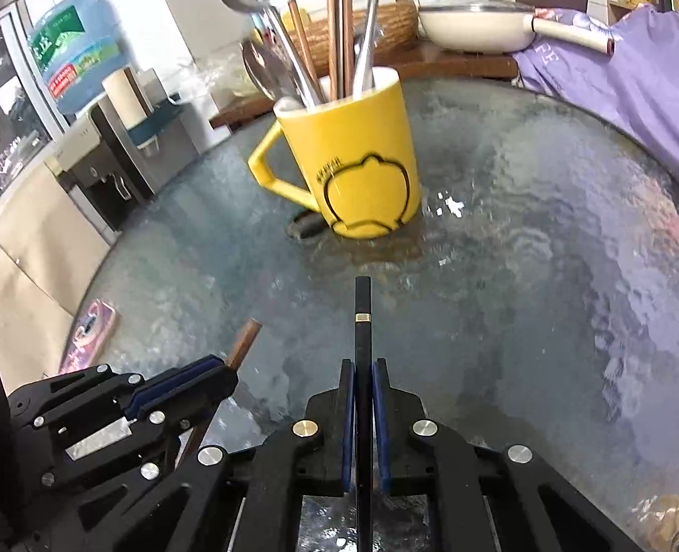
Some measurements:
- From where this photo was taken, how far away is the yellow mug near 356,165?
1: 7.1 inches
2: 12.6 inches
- 1
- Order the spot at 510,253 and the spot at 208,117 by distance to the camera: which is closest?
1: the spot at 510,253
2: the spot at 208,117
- 1
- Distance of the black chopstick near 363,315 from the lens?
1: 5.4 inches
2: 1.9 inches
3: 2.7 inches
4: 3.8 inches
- 1
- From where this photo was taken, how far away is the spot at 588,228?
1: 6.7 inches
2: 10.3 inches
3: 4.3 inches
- 1
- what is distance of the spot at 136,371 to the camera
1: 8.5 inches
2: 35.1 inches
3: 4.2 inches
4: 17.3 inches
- 1
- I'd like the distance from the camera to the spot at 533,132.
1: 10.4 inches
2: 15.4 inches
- 1
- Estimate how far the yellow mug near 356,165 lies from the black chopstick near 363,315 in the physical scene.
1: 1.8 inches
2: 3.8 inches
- 2
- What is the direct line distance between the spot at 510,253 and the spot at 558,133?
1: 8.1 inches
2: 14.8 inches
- 1
